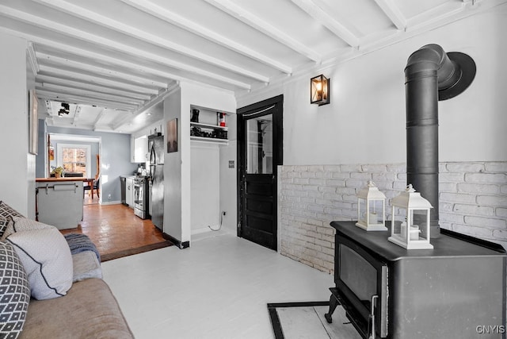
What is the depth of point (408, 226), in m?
1.332
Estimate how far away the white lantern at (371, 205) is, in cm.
169.8
